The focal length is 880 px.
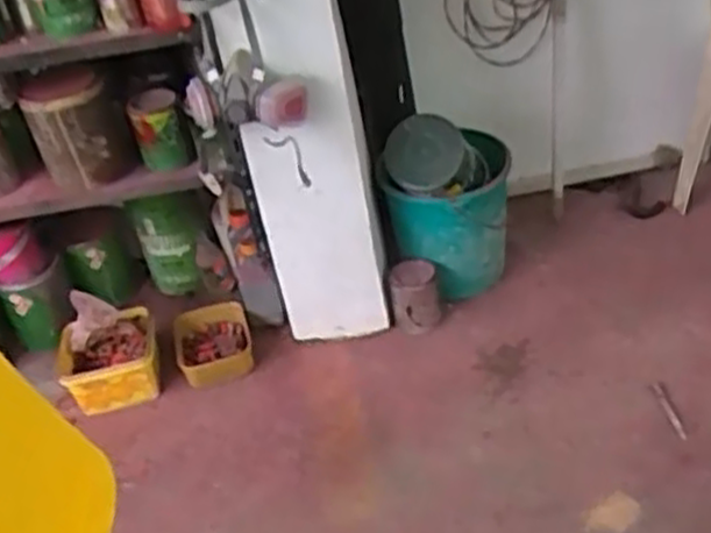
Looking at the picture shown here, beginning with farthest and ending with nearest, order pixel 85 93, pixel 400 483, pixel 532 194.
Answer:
1. pixel 532 194
2. pixel 85 93
3. pixel 400 483

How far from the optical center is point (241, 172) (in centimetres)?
192.2

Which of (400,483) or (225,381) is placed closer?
(400,483)

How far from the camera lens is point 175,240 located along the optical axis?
227.8 centimetres

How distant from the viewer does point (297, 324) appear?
6.669 ft

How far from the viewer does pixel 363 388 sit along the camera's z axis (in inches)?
74.26

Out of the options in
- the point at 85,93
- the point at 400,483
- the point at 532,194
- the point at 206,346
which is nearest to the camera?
the point at 400,483

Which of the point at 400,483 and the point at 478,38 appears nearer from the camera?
the point at 400,483

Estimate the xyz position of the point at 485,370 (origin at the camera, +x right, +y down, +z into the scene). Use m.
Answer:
(0.277, 0.221, 1.858)

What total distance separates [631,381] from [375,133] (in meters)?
0.95

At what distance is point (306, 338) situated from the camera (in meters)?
2.05

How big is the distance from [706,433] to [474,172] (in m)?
0.73

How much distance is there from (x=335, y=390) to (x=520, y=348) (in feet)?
1.35

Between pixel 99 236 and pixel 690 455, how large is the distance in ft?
5.22

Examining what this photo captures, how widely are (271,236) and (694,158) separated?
1.11 metres

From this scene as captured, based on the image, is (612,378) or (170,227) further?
(170,227)

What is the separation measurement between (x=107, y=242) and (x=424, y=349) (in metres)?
0.96

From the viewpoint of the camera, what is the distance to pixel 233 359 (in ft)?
6.63

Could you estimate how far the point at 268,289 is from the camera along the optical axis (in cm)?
210.4

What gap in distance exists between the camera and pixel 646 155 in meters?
2.39

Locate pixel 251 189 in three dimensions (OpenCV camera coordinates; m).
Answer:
(-0.221, -0.166, 1.921)

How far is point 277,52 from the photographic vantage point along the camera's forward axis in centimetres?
175.8

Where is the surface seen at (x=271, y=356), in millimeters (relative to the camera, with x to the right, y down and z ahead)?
(-196, 212, 2082)
